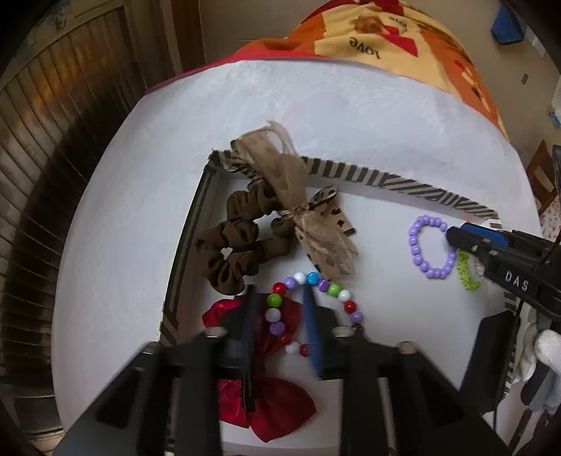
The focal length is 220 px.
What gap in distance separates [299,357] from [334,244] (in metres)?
0.082

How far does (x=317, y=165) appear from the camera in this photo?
165 mm

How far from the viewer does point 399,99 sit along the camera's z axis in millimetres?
204

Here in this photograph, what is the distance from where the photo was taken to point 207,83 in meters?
0.205

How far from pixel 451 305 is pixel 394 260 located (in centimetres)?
8.4

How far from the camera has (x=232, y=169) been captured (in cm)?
16.7

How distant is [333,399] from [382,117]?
0.282 metres

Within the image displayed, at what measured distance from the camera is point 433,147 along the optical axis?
203mm

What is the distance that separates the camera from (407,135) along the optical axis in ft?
0.665

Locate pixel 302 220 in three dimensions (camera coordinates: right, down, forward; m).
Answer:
(0.014, -0.010, 0.136)

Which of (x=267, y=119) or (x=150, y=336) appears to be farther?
(x=267, y=119)

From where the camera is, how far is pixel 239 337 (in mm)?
79

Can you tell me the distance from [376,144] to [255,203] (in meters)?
0.158

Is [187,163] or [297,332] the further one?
[187,163]

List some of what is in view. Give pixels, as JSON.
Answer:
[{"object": "multicolour bead bracelet", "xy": [309, 278]}]

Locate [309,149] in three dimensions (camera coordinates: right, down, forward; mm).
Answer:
(28, -86, 202)

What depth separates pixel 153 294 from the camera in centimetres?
14.2

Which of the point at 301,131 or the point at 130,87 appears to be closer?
the point at 301,131
